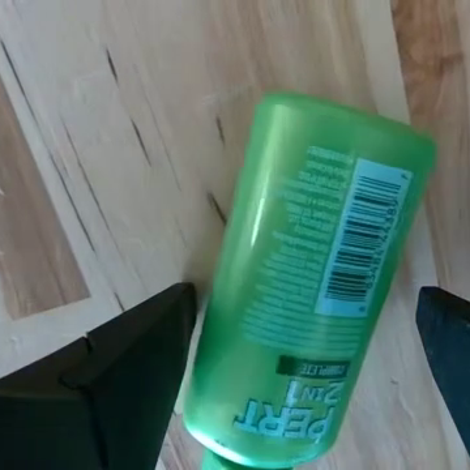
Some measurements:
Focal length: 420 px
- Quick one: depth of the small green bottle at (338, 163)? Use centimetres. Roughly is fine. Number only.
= 8
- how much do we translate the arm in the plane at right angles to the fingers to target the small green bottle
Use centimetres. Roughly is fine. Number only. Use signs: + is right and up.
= (0, 4)
